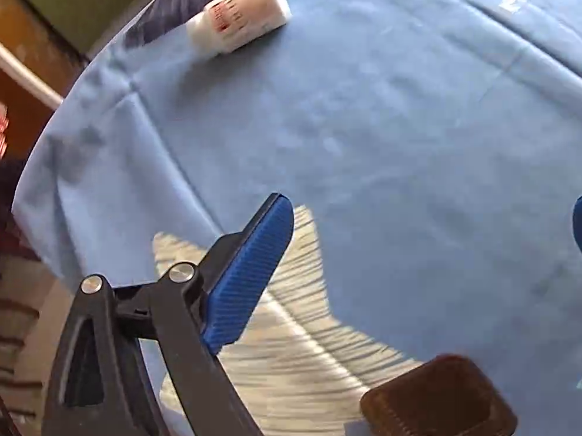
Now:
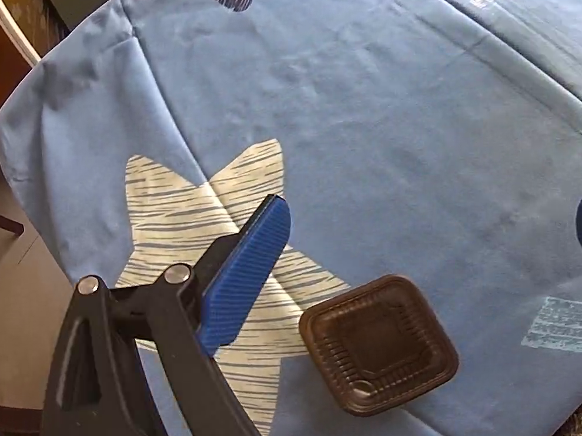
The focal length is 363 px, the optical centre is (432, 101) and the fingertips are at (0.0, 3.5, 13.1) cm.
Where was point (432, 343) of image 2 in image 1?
[490, 404]
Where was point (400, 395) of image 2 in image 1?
out of view
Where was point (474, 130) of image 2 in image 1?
[521, 172]
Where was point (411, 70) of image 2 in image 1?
[444, 105]
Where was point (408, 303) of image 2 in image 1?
[465, 372]
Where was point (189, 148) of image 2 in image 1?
[214, 222]
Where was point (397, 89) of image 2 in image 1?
[432, 131]
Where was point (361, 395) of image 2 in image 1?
out of view
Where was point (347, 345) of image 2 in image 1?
[408, 410]
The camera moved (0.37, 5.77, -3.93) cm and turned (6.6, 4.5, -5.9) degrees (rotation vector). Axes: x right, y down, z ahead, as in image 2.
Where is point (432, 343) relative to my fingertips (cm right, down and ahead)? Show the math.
In image 1: (490, 404)
Lens distortion: too large to triangulate
Depth ~ 17.7 cm
Right of the camera ~ 0.1 cm
Down from the camera ~ 14.1 cm
From the fingertips = (right, down, depth) - fingertips = (0.1, 14.1, 17.7) - (0.0, 3.5, 13.1) = (0.1, 10.6, 4.6) cm
Between the fingers? no
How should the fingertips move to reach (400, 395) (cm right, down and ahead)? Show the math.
In image 1: out of view, so can't triangulate
Depth ~ 14.3 cm
Right of the camera ~ -1.7 cm
Down from the camera ~ 15.5 cm
From the fingertips = (right, down, depth) - fingertips = (-1.7, 15.5, 14.3) - (0.0, 3.5, 13.1) = (-1.7, 12.0, 1.2) cm
Between the fingers? no
